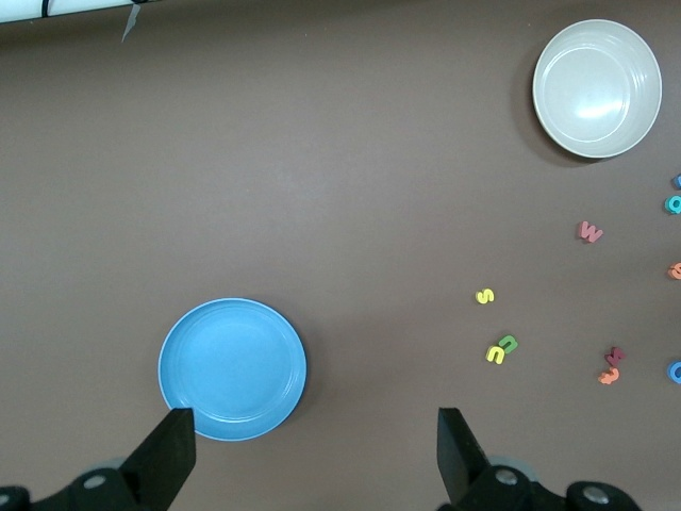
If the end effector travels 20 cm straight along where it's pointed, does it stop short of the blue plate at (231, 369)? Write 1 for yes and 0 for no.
1
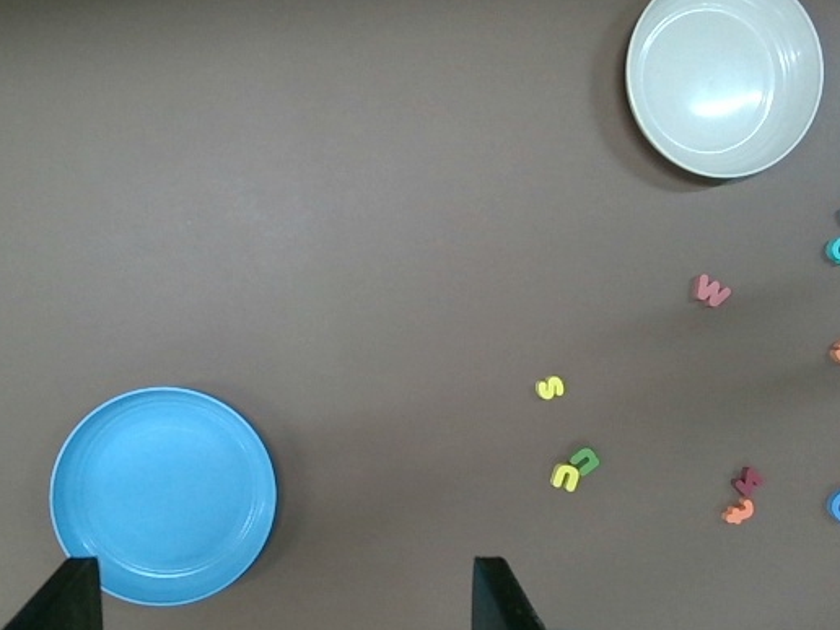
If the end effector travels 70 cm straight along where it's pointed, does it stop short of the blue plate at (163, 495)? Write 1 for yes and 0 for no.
0
